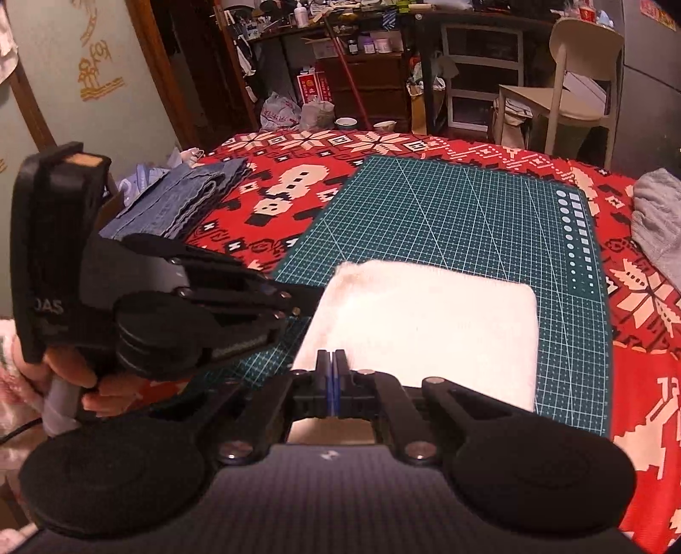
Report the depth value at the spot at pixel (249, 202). 15.5 in
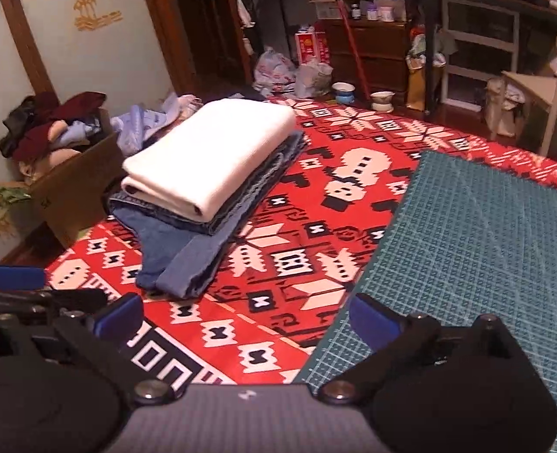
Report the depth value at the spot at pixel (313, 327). 10.5 in
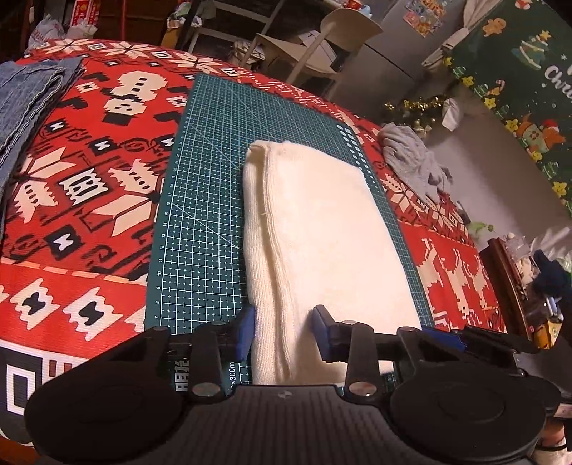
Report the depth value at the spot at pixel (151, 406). 1.8 in
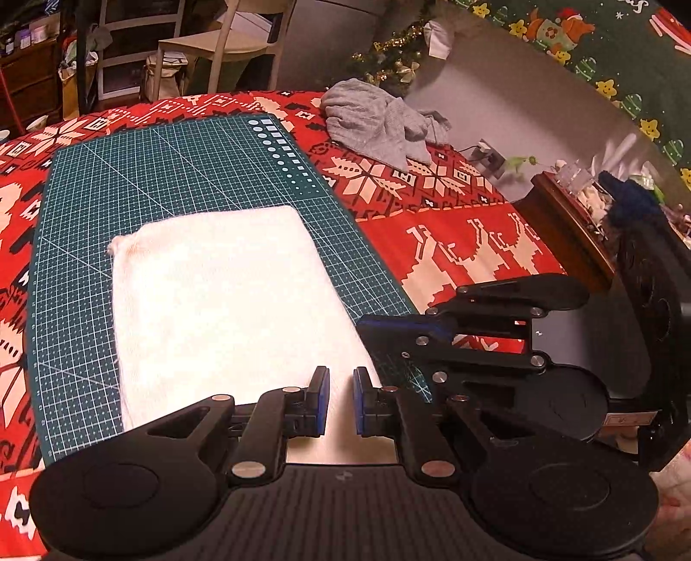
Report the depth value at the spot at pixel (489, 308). 6.9 in
